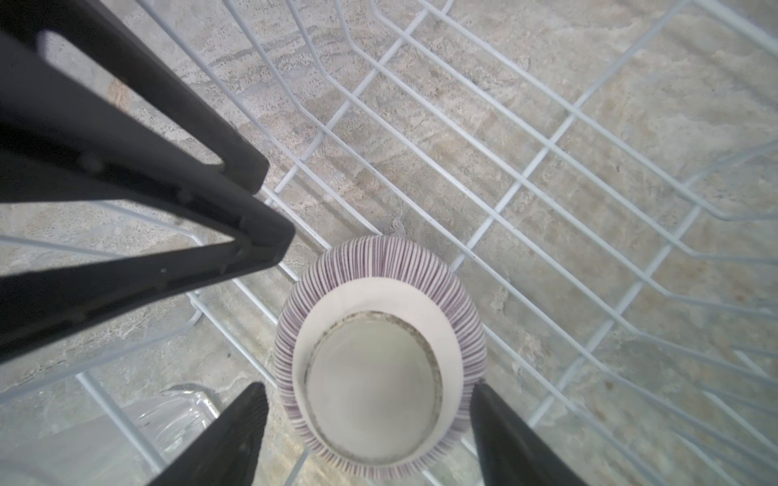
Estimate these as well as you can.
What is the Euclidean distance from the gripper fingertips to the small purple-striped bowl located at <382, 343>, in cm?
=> 1.9 cm.
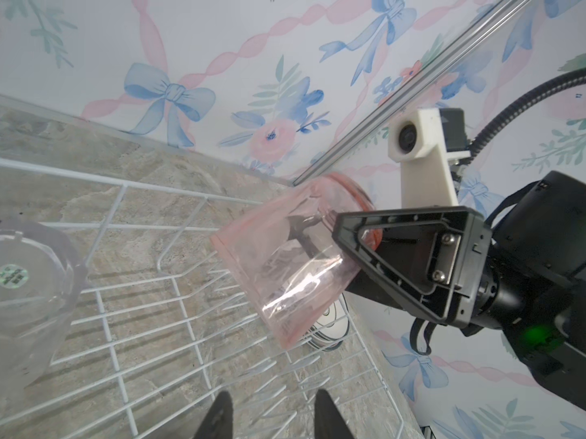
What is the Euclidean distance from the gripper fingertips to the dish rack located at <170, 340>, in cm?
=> 24.6 cm.
